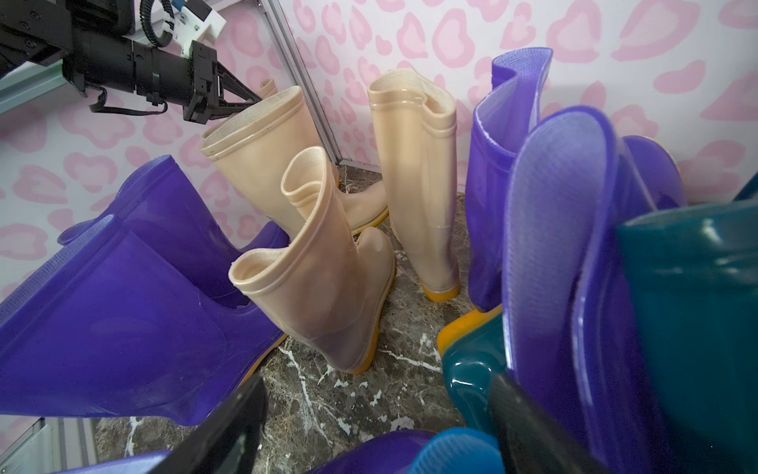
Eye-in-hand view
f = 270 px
<question>Suppose the teal boot at pixel (467, 369) is centered in the frame; which way should the camera turn to center the purple boot at pixel (115, 320) instead, right or left?</question>
<answer>left</answer>
<question>If this photo were mirrored horizontally, would the teal boot at pixel (467, 369) appear to the left or right of the purple boot at pixel (115, 320)?</question>
<answer>left</answer>
